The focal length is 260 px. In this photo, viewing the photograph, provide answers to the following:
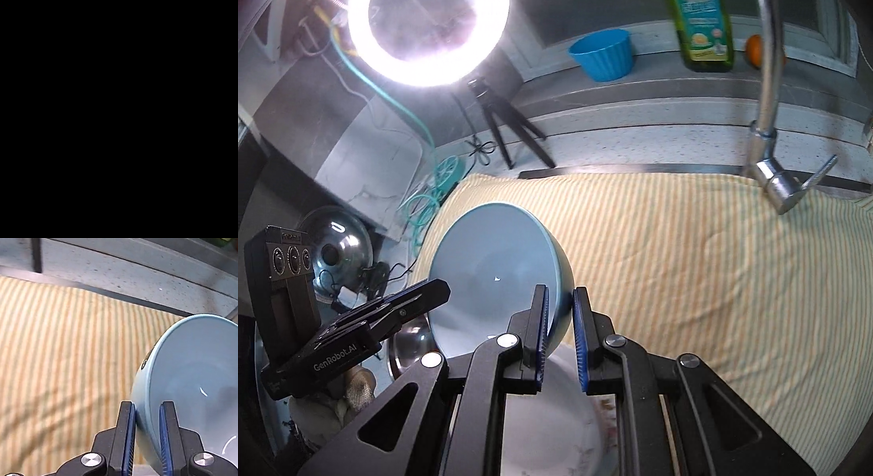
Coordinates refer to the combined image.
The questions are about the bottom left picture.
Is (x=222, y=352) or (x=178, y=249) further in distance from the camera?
(x=178, y=249)

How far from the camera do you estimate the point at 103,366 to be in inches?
11.59

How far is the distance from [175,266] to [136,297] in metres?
0.121

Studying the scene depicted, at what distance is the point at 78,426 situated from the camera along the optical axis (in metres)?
0.249

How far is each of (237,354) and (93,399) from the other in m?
0.158

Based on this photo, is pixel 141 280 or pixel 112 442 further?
pixel 141 280

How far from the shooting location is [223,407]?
0.164 m

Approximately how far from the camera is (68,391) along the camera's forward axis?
263mm

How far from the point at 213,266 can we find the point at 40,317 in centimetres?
36.8

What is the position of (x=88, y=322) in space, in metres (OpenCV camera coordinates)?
(-0.038, -0.043, 0.321)

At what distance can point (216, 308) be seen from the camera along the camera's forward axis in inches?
19.62

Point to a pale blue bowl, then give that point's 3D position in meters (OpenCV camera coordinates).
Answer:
(207, 383), at (0.058, 0.018, 0.163)

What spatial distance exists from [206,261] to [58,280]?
294 mm

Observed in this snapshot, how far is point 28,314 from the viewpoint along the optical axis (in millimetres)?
292

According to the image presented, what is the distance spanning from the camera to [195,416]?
0.515ft

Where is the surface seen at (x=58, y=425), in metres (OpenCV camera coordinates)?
(-0.060, 0.066, 0.242)

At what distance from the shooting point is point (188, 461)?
0.260ft

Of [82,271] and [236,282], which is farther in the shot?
[236,282]
